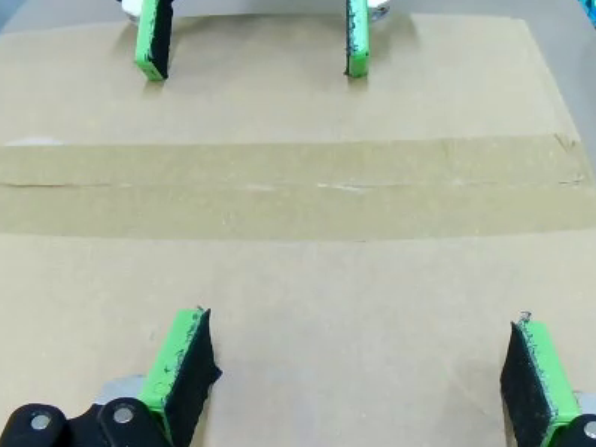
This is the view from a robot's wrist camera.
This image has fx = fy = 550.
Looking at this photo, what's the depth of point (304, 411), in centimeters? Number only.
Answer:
14.3
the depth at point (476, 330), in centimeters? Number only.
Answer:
15.5
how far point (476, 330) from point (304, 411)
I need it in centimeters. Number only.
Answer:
5.6
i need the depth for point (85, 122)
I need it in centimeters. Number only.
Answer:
22.3
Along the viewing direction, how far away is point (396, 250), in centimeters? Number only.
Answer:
17.5
